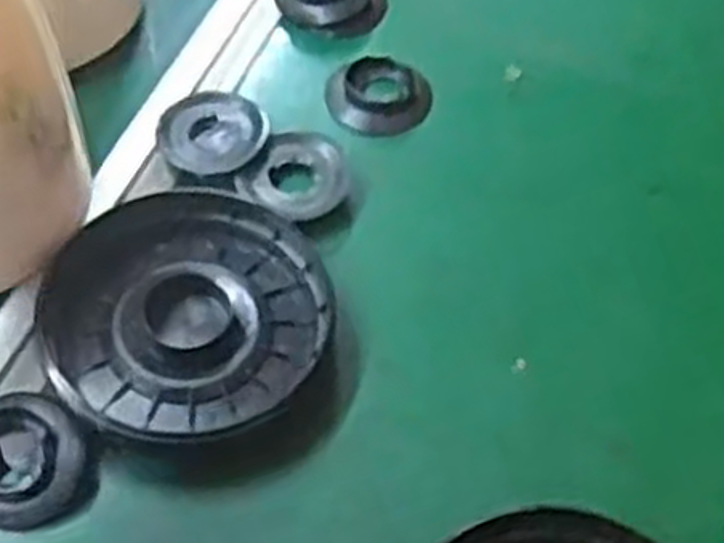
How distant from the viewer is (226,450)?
565 millimetres

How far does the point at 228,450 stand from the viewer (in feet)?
1.855

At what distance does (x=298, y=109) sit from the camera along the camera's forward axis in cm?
68.5

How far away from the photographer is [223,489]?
0.558 m

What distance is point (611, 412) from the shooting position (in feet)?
1.914

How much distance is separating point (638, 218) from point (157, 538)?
1.037 ft

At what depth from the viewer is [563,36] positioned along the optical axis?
29.14 inches

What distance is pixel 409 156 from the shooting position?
2.199 feet

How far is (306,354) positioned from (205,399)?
54 millimetres

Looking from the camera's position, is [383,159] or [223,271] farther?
[383,159]

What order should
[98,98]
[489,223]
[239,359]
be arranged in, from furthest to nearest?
[98,98], [489,223], [239,359]

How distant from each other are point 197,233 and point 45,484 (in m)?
0.156

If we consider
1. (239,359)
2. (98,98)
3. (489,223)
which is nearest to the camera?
(239,359)

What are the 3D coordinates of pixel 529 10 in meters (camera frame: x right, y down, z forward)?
(0.108, -0.169, 0.755)

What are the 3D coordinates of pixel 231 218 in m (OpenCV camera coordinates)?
(-0.069, -0.028, 0.623)

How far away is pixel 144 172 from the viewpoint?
0.640 meters

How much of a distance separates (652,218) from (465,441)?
0.633ft

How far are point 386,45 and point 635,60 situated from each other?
156mm

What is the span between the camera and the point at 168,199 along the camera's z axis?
0.633m

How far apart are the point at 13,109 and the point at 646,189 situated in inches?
14.02

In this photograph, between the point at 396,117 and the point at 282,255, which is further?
the point at 396,117

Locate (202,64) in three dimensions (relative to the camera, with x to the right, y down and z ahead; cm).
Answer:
(-9.5, -12.4, 69.8)

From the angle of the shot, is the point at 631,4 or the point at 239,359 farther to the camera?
the point at 631,4
